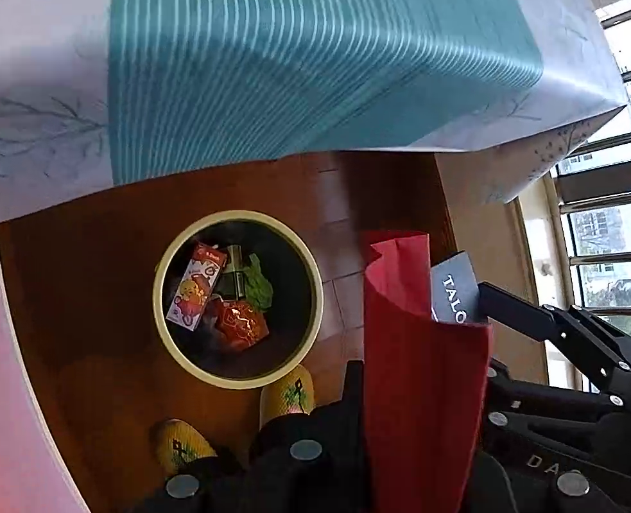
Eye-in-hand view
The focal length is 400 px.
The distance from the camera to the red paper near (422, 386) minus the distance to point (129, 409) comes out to -58.7 cm.
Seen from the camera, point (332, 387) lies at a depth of 84.2 cm.
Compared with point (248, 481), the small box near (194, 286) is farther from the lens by 55.2 cm.
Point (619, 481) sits 8.6 cm from the camera.
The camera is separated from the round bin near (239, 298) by 67.5 cm.
